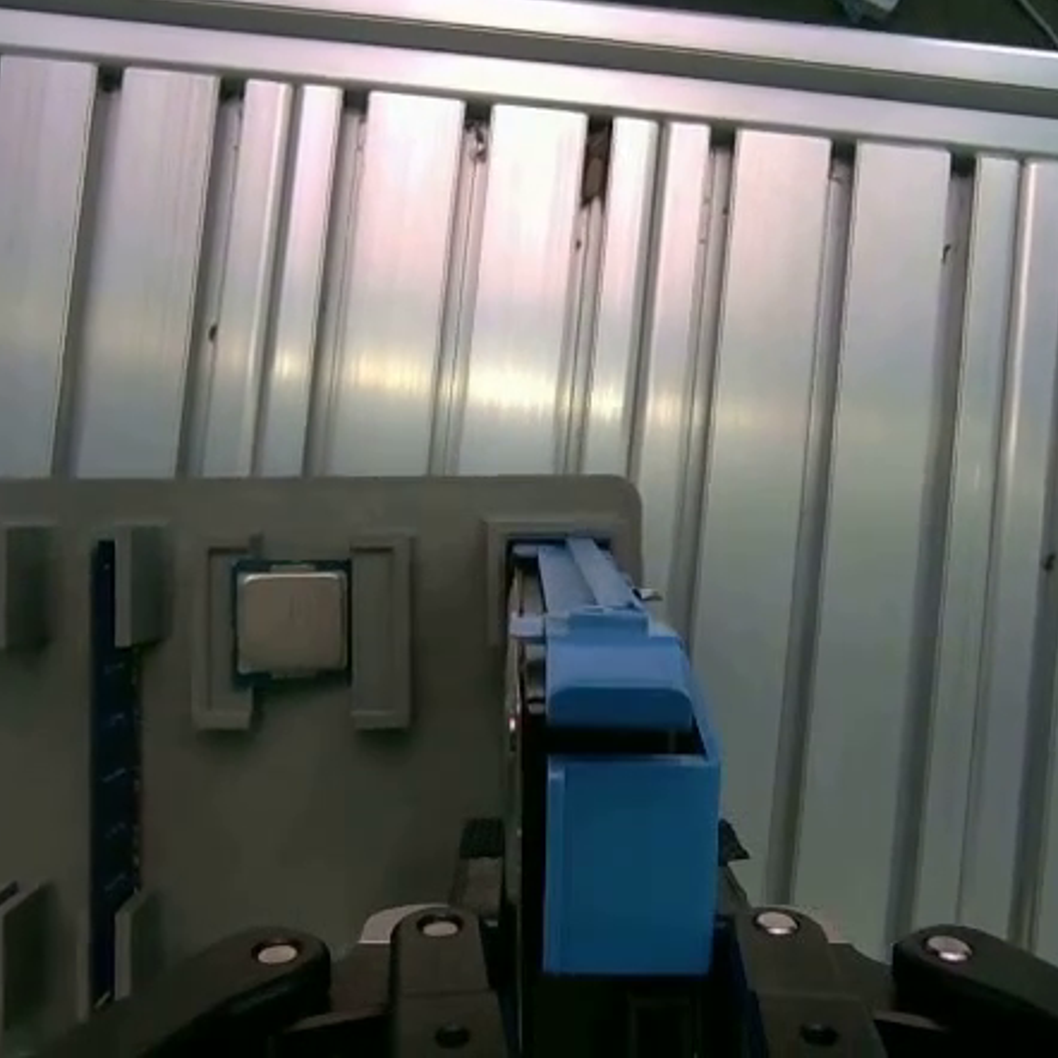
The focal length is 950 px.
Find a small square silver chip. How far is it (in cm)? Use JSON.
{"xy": [293, 621], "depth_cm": 28.3}
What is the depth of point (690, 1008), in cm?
11.7
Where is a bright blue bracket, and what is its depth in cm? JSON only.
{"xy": [613, 834], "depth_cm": 11.2}
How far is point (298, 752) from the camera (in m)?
0.290
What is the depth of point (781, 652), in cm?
30.4
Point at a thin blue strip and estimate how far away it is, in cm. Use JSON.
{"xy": [106, 750], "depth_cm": 27.1}
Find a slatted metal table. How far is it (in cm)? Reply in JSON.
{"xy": [920, 388], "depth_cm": 30.8}
